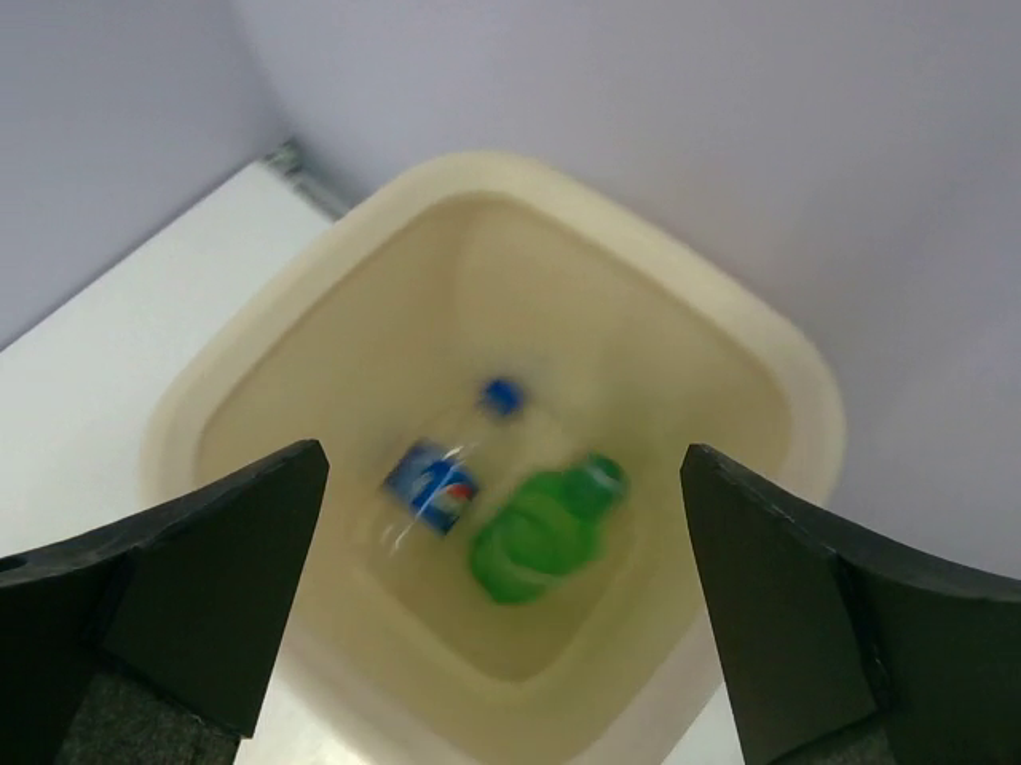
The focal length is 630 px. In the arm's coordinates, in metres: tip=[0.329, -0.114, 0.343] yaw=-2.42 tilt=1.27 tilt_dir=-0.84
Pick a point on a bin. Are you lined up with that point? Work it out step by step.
Bin: at (479, 176)
Going straight down, the gripper lands at: (524, 575)
Error right in the picture ≈ -0.015 m
Error up in the picture ≈ 0.139 m
Picture right, in the arm's axes = (cos(yaw), sin(yaw)) = (cos(-2.42), sin(-2.42)) = (-0.751, -0.661)
Picture up, in the arm's axes = (-sin(yaw), cos(yaw)) = (0.661, -0.751)
Move = error right · picture right + error up · picture up = -0.015 · (-0.751, -0.661) + 0.139 · (0.661, -0.751) = (0.103, -0.094) m
Goal = tip + move = (0.329, -0.114) + (0.103, -0.094) = (0.432, -0.208) m
Distance to move = √(0.103² + (-0.094)²) = 0.139 m
Lined up (within 0.02 m)? 0.139 ≥ 0.02, so no
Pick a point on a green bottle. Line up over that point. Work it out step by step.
Green bottle: at (543, 534)
Going straight down, the gripper lands at: (524, 575)
Error right in the picture ≈ 0.011 m
Error up in the picture ≈ 0.025 m
Picture right, in the arm's axes = (cos(yaw), sin(yaw)) = (cos(-2.42), sin(-2.42)) = (-0.751, -0.661)
Picture up, in the arm's axes = (-sin(yaw), cos(yaw)) = (0.661, -0.751)
Move = error right · picture right + error up · picture up = 0.011 · (-0.751, -0.661) + 0.025 · (0.661, -0.751) = (0.008, -0.026) m
Goal = tip + move = (0.329, -0.114) + (0.008, -0.026) = (0.337, -0.140) m
Distance to move = √(0.008² + (-0.026)²) = 0.027 m
Lined up before moving (within 0.02 m)? 0.027 ≥ 0.02, so no
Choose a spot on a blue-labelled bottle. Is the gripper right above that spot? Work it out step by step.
Blue-labelled bottle: at (434, 482)
Going straight down, the gripper lands at: (524, 575)
Error right in the picture ≈ -0.062 m
Error up in the picture ≈ 0.061 m
Picture right, in the arm's axes = (cos(yaw), sin(yaw)) = (cos(-2.42), sin(-2.42)) = (-0.751, -0.661)
Picture up, in the arm's axes = (-sin(yaw), cos(yaw)) = (0.661, -0.751)
Move = error right · picture right + error up · picture up = -0.062 · (-0.751, -0.661) + 0.061 · (0.661, -0.751) = (0.087, -0.005) m
Goal = tip + move = (0.329, -0.114) + (0.087, -0.005) = (0.416, -0.119) m
Distance to move = √(0.087² + (-0.005)²) = 0.087 m
Lined up (within 0.02 m)? 0.087 ≥ 0.02, so no
